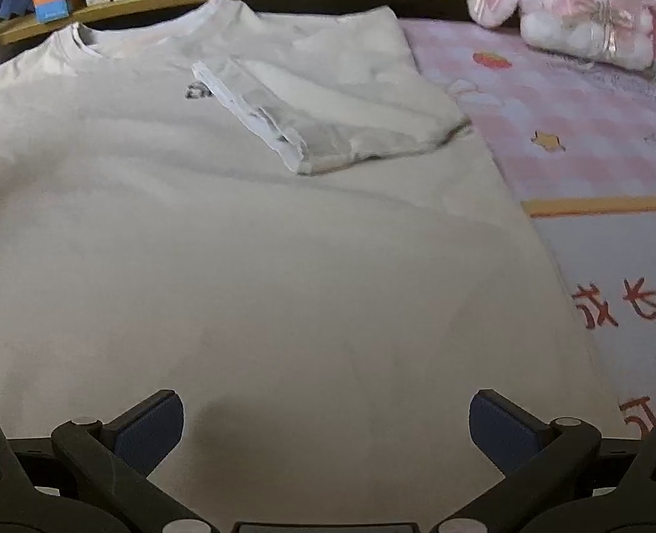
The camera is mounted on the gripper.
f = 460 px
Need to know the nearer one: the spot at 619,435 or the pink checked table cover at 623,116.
spot at 619,435

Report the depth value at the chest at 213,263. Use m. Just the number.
0.210

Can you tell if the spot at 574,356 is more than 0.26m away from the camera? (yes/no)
no

